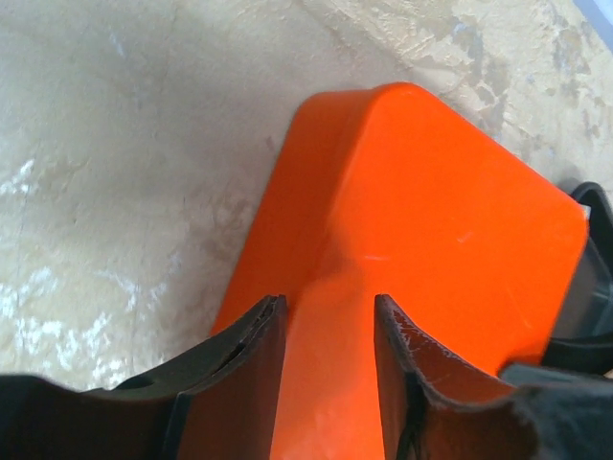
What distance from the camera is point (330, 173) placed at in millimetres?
163

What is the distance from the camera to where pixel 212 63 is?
0.181 m

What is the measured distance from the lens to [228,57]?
0.602 feet

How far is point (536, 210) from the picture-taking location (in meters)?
0.212

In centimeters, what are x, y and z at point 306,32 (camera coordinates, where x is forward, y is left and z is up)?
(19.8, -0.1, 9.5)

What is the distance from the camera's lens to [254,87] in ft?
0.630

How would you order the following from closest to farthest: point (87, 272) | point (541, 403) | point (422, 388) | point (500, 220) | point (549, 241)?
1. point (541, 403)
2. point (422, 388)
3. point (87, 272)
4. point (500, 220)
5. point (549, 241)

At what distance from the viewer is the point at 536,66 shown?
0.948ft

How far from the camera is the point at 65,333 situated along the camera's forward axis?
0.177m

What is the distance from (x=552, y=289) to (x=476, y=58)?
6.07 inches

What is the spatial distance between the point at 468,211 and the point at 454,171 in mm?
23

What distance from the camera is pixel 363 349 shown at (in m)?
0.176

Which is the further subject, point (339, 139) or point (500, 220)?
point (500, 220)

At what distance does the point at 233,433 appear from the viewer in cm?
8.3

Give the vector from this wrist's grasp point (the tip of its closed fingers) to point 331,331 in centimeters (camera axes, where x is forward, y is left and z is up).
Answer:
(1.8, -0.2, -1.4)

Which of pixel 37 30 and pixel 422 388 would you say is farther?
pixel 37 30

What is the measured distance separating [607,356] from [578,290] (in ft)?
0.525

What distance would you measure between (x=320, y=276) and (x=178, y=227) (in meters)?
0.071

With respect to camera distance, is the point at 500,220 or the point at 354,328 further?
the point at 500,220

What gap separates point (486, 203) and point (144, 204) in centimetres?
15.6

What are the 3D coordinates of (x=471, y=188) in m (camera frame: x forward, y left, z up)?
(0.187, -0.078, 0.020)

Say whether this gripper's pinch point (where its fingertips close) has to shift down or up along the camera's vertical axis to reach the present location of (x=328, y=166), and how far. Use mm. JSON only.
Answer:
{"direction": "up", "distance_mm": 52}

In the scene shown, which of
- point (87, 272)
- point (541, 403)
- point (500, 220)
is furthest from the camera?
point (500, 220)

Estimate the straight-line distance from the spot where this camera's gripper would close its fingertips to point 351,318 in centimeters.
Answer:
2.6

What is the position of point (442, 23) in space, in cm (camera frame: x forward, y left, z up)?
(23.7, -8.1, 12.3)

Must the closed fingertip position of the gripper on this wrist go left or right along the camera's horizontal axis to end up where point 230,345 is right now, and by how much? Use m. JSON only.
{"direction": "left", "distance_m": 0.026}

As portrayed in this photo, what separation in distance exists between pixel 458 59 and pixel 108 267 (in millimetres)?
226
